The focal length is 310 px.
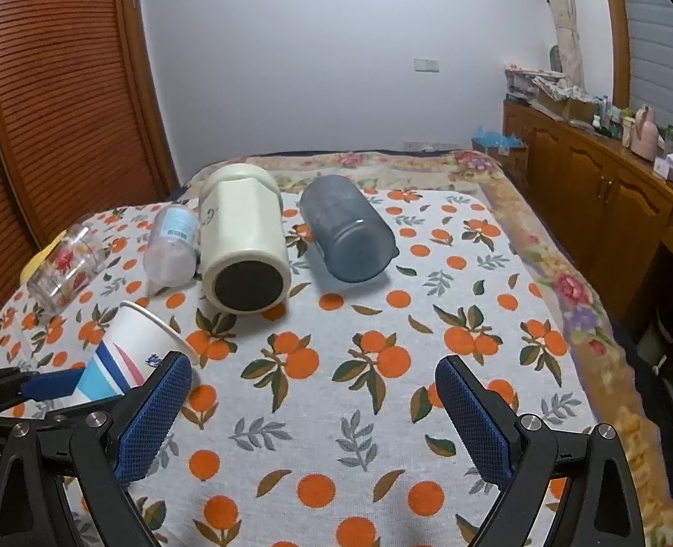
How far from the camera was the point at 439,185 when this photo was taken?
1064 mm

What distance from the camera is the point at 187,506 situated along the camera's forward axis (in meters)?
0.126

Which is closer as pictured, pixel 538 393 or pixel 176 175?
pixel 538 393

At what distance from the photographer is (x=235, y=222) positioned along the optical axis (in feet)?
0.738

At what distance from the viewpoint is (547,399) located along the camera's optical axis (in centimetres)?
16.7

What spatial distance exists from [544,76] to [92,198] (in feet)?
7.699

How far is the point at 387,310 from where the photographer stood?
248mm

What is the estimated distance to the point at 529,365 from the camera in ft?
0.626

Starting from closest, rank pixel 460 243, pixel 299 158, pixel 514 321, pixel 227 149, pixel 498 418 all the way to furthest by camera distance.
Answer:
pixel 498 418, pixel 514 321, pixel 460 243, pixel 299 158, pixel 227 149

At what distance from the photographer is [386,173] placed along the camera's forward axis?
1165 mm

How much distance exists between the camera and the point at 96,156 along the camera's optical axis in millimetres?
801

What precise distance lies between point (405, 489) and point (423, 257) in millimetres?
215

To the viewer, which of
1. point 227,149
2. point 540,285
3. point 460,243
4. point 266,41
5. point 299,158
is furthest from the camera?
point 227,149

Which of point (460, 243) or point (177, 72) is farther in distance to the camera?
point (177, 72)

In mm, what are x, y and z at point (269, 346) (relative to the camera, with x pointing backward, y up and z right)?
(-224, -55, -50)

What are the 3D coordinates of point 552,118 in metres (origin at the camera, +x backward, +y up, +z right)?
(-1.215, 0.822, 1.195)

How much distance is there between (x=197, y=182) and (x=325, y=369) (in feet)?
4.110

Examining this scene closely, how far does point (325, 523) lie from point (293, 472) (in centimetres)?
3.6

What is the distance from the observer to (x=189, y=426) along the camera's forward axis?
169 millimetres

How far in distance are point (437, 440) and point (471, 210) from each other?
0.982 feet

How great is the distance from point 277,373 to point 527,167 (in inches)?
76.27

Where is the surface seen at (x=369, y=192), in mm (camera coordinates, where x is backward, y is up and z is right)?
(-419, 113, 47)

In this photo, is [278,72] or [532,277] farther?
[278,72]
